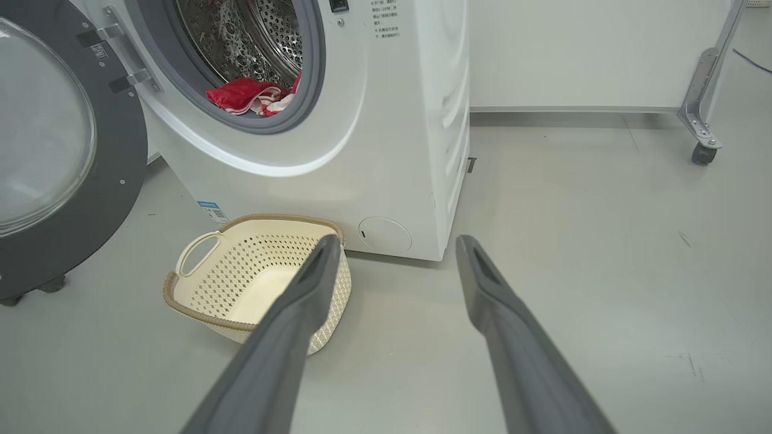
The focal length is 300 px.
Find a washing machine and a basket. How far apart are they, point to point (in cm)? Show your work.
Washing machine: pixel (352, 160), depth ≈ 45.2 cm
Basket: pixel (224, 294), depth ≈ 57.1 cm
Offset across the image ≈ 35.3 cm
Depth offset = 57.1 - 45.2 = 11.9 cm
Total distance = sqrt(offset across the image^2 + depth offset^2) = sqrt(35.3^2 + 11.9^2) = 37.3 cm
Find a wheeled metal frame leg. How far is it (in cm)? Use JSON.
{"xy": [711, 59], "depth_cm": 64.9}
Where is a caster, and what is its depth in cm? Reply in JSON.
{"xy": [703, 154], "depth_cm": 66.4}
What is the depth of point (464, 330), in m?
0.479
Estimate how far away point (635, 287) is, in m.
0.485
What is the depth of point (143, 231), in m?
0.880
